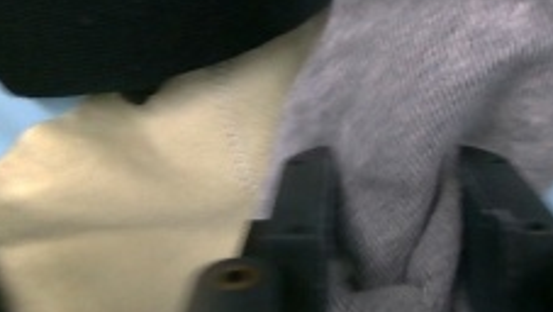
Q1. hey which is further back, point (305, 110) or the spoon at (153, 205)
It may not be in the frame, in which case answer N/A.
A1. N/A

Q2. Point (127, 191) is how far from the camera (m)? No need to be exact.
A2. 0.13 meters

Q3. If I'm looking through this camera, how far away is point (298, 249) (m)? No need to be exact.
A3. 0.07 meters

